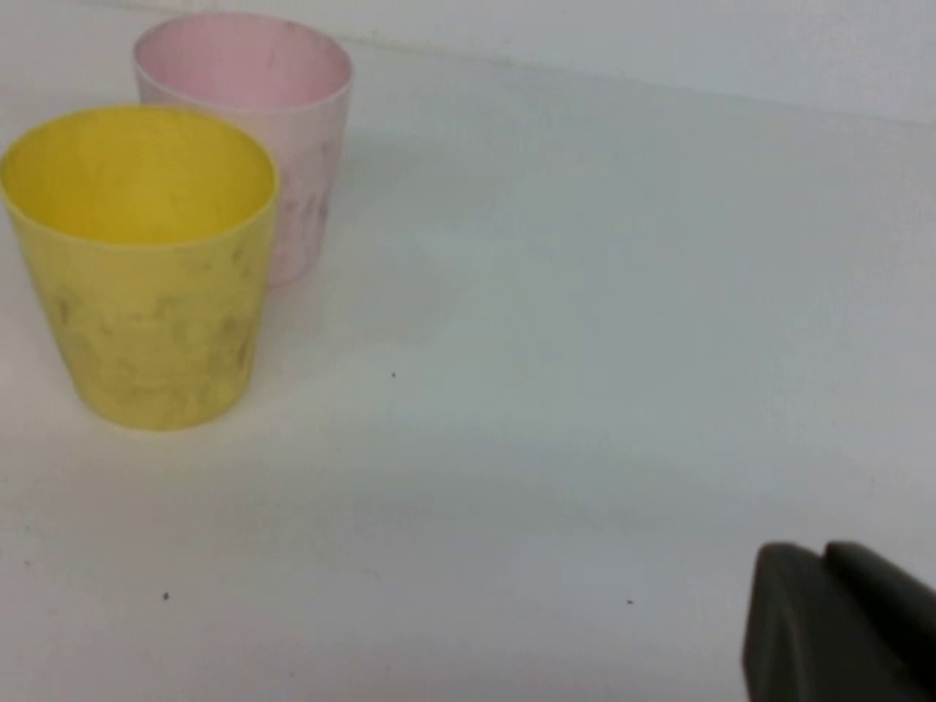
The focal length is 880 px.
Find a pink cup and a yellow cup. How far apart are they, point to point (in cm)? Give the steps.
Pink cup: at (271, 123), depth ~ 29.7 cm
Yellow cup: at (148, 269), depth ~ 23.8 cm
Offset in the image plane ~ 5.9 cm
Depth offset = 29.7 - 23.8 = 5.9 cm
Total distance = sqrt(offset in the image plane**2 + depth offset**2) = sqrt(5.9**2 + 5.9**2) = 8.3 cm
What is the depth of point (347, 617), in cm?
25.9
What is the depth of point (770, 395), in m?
0.363
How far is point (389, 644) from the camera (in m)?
0.255
